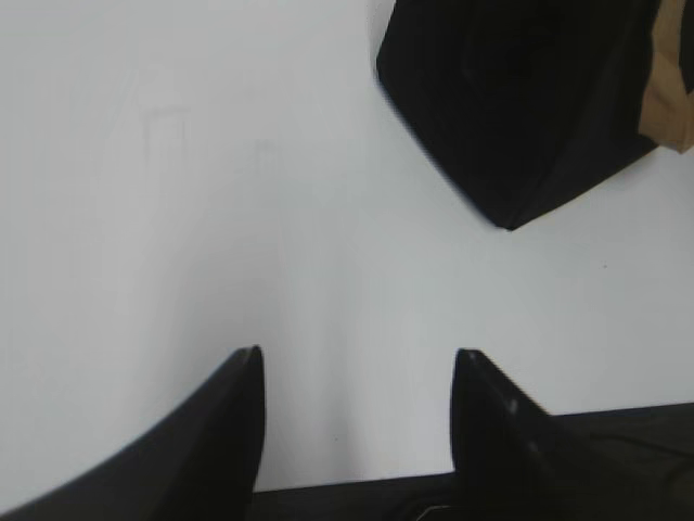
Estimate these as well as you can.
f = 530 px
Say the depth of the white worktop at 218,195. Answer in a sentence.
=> The distance from the camera to the white worktop at 218,195 comes out to 371 millimetres.
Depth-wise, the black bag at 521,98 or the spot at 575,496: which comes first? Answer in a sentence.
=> Checking the black bag at 521,98 against the spot at 575,496, the one with less depth is the spot at 575,496.
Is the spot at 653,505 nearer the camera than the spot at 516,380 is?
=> Yes
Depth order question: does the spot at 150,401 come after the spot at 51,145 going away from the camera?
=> No
